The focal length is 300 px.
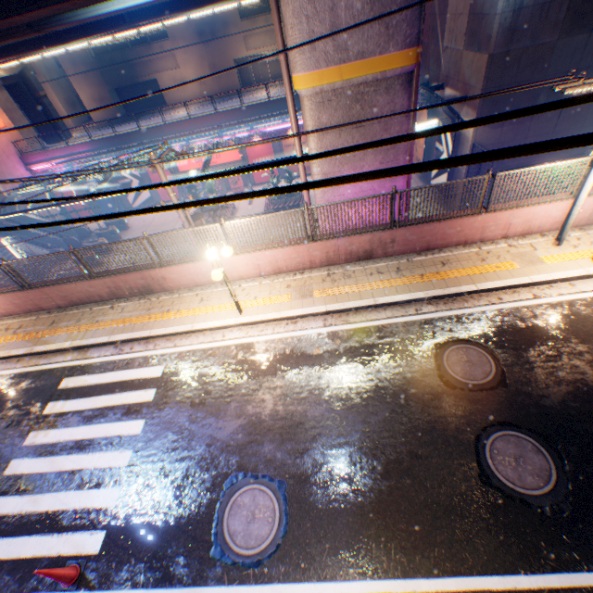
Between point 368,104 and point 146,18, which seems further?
point 146,18

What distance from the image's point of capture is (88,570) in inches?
210

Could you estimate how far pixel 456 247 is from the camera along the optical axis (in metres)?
9.41

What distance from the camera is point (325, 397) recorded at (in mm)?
6855

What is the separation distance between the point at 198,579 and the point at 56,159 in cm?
3761

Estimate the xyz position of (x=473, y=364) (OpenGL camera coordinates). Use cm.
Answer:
(406, -156, -678)

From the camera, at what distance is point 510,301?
784 cm

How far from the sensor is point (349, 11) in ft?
22.5

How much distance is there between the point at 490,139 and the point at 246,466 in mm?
21387

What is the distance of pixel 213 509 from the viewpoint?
5.66 meters

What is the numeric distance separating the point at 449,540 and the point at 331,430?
255cm

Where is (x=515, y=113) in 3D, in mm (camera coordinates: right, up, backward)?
(1095, 914, -1481)

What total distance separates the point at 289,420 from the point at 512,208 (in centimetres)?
849

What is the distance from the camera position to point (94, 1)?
10320mm

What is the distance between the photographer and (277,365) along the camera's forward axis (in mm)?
7742

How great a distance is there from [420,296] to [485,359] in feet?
7.36

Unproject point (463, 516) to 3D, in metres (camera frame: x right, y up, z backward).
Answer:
(2.78, -3.65, -4.92)

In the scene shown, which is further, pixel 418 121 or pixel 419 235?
pixel 418 121

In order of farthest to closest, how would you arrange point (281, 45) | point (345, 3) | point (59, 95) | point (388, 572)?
1. point (59, 95)
2. point (281, 45)
3. point (345, 3)
4. point (388, 572)

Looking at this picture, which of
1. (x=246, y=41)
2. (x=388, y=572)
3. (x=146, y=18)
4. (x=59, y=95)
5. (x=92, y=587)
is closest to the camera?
(x=388, y=572)

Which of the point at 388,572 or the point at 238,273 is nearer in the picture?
the point at 388,572

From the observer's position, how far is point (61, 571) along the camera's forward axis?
5062 mm

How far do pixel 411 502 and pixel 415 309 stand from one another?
4611 mm
